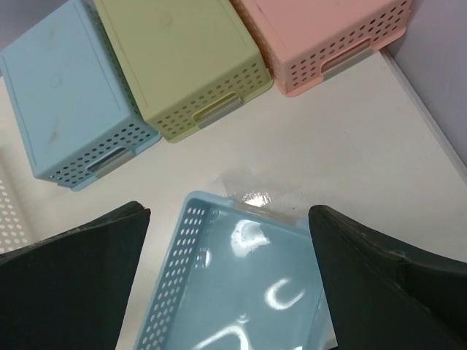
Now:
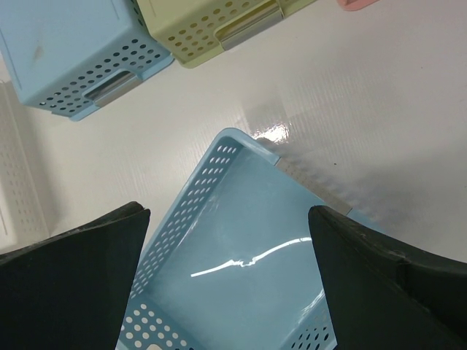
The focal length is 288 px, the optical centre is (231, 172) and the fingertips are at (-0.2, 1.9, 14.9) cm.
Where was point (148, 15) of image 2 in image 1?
[142, 106]
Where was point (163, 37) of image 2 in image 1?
[153, 121]
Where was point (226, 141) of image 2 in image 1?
[194, 202]
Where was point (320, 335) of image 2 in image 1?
out of view
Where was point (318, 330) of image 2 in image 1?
out of view
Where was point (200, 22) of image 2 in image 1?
[181, 110]
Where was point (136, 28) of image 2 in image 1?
[132, 115]
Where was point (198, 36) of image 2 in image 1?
[179, 119]
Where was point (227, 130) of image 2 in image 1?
[193, 193]
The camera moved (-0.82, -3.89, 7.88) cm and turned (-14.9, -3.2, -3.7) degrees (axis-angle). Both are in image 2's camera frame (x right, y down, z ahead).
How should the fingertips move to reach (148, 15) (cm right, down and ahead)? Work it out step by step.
In image 1: (142, 106)
Lens distortion: small
With the camera's turn undone = (142, 106) rotated by (14.9, 3.2, 3.7) degrees = (159, 16)
Shift in x = 159 - 148 = 11 px
Pixels from centre = 159 - 231 = -72 px
Depth = (focal length · move right - pixels from centre · move ahead) / shift = (288 · (-0.82) - (-72) · 7.88) / 11 = (-236.16 - (-567.36)) / 11 = 331.2 / 11 = 30.1 cm
Right of the camera ≈ -8.8 cm
Down from the camera ≈ -16.7 cm
From the fingertips = (right, down, depth) - fingertips = (-8.8, -16.7, 30.1) - (-0.2, 1.9, 14.9) = (-8.6, -18.6, 15.2) cm
Would closing now pinch that exact spot? no
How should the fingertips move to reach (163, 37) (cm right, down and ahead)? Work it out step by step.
In image 1: (153, 121)
Lens distortion: small
With the camera's turn undone = (153, 121) rotated by (14.9, 3.2, 3.7) degrees = (170, 34)
Shift in x = 170 - 163 = 7 px, too small to triangulate
Estimated depth ≈ 31.5 cm
Right of the camera ≈ -7.6 cm
Down from the camera ≈ -15.0 cm
From the fingertips = (right, down, depth) - fingertips = (-7.6, -15.0, 31.5) - (-0.2, 1.9, 14.9) = (-7.4, -16.9, 16.6) cm
Would closing now pinch that exact spot? no
